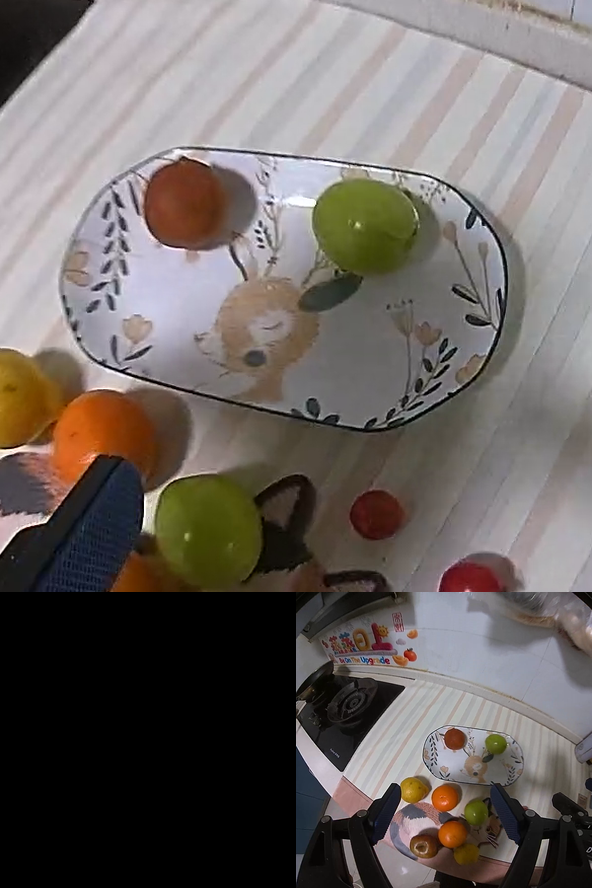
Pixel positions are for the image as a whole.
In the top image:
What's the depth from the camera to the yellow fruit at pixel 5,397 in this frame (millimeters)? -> 314 millimeters.
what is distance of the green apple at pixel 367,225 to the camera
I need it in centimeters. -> 33.1 centimeters.
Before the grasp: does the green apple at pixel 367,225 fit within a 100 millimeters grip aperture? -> Yep.
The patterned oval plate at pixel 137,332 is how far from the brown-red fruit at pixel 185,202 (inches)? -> 3.4 inches.
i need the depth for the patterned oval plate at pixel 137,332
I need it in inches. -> 14.5 inches.
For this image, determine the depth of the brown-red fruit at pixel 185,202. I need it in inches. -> 13.8 inches.
